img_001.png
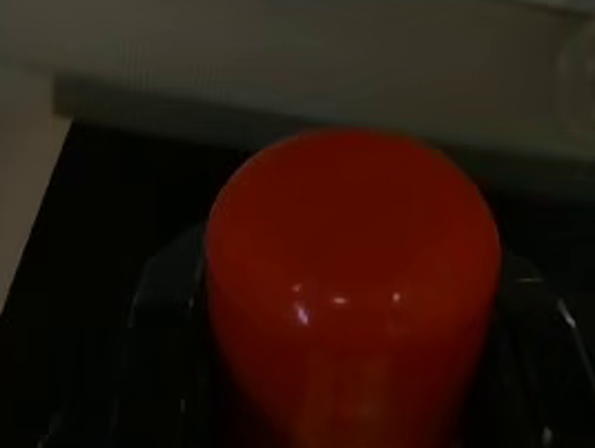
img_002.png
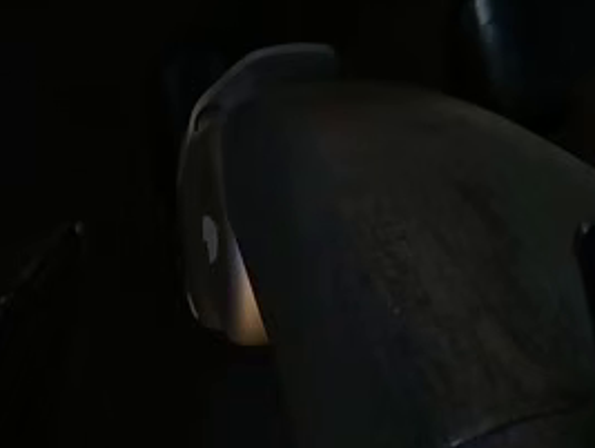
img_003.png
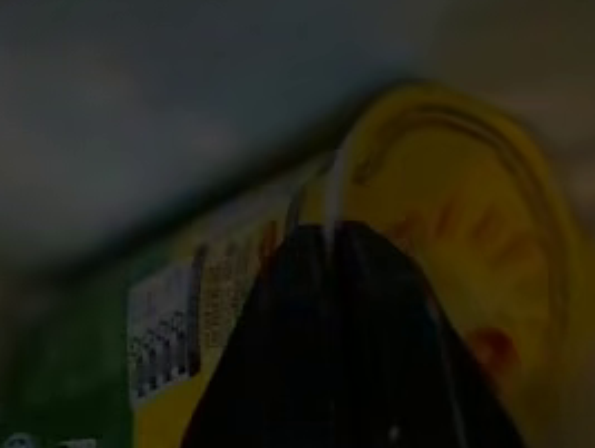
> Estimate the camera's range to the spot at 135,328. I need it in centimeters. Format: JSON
{"estimate_cm": 14.1}
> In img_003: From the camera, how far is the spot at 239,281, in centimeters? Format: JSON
{"estimate_cm": 12.5}
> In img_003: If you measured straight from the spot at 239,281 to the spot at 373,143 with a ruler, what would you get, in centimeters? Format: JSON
{"estimate_cm": 2.7}
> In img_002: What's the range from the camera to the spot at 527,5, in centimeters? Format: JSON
{"estimate_cm": 64.5}
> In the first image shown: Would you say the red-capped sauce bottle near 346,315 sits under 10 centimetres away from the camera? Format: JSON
{"estimate": true}
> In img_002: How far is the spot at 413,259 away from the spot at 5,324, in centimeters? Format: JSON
{"estimate_cm": 7.1}
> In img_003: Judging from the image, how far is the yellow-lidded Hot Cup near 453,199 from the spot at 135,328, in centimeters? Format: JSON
{"estimate_cm": 5.4}
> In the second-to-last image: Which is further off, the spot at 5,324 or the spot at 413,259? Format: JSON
{"estimate": "spot at 413,259"}
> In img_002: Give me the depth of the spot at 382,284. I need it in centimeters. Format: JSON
{"estimate_cm": 13.8}
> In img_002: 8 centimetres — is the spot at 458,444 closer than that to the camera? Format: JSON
{"estimate": false}
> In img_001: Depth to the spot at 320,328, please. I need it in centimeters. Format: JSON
{"estimate_cm": 6.7}
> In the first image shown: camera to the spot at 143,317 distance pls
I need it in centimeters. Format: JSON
{"estimate_cm": 7.5}
